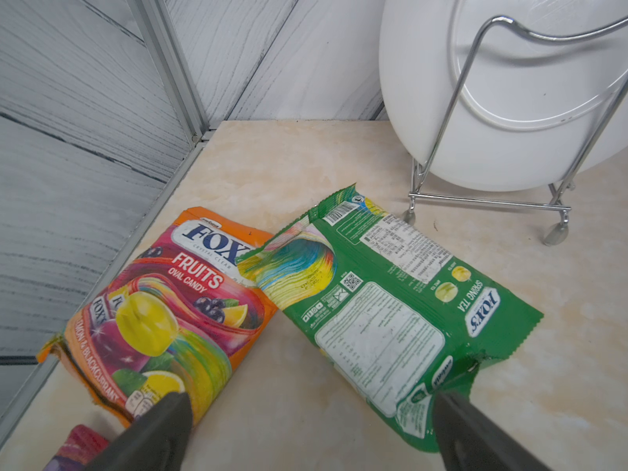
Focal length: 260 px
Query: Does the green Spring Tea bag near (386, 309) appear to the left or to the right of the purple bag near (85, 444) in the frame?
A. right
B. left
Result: A. right
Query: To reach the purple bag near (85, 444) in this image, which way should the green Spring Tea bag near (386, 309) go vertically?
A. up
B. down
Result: B. down
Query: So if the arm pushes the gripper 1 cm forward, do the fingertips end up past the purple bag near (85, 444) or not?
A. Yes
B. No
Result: B. No
